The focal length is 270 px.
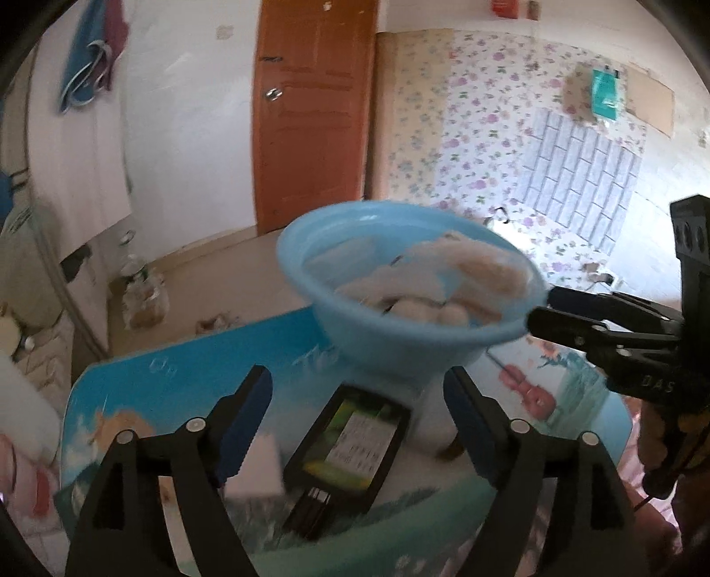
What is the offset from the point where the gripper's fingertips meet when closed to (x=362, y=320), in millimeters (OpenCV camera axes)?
(4, -23, 23)

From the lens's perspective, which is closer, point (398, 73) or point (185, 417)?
point (185, 417)

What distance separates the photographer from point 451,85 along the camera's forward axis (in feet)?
3.958

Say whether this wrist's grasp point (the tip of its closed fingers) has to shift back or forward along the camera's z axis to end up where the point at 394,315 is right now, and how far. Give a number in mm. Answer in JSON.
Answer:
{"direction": "forward", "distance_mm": 36}

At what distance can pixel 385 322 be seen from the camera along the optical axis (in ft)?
0.491

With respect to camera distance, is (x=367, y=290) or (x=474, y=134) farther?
(x=474, y=134)

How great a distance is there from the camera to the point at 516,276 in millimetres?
178

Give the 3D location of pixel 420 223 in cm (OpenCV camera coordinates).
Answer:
(8.2, -9.7, 33.7)

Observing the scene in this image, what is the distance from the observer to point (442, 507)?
0.141m

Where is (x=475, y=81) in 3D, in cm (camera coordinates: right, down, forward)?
(68.8, -125.7, 109.3)

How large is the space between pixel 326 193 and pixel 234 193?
67.2 centimetres

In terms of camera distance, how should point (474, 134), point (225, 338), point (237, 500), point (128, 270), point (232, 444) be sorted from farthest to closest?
point (474, 134)
point (128, 270)
point (225, 338)
point (237, 500)
point (232, 444)

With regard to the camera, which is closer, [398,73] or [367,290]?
[367,290]

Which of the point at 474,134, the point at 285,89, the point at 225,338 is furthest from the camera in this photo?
the point at 474,134

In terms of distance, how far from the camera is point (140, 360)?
21.5 centimetres

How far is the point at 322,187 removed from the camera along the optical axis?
175.4 centimetres

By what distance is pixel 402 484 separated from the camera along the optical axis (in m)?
0.156

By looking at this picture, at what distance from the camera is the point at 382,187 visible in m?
1.889

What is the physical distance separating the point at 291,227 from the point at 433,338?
16.9 cm

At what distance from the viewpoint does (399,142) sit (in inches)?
65.86

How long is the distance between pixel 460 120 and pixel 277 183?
118.0 cm

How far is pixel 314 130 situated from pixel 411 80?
2.456 ft

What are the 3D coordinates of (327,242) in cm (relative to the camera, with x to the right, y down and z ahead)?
(-3.0, -5.9, 28.0)

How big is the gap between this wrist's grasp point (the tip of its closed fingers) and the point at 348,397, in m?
0.070

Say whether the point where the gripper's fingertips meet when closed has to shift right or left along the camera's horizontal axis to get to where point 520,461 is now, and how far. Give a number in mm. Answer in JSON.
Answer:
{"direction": "right", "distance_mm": 43}

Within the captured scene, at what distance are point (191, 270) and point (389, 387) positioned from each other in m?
1.407

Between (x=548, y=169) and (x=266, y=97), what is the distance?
1.560 meters
